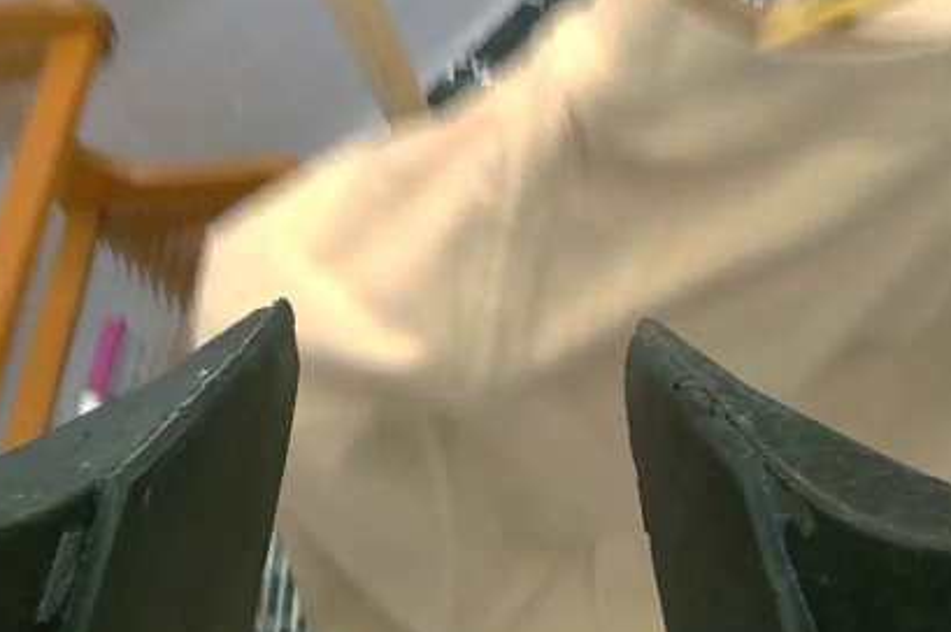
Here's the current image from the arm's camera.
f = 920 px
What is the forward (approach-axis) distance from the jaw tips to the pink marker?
16.6 cm
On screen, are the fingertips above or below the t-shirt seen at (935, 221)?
below
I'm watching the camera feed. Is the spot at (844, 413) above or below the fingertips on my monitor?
below
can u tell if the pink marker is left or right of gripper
left
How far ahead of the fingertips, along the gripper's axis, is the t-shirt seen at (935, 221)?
8.6 cm
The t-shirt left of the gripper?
no
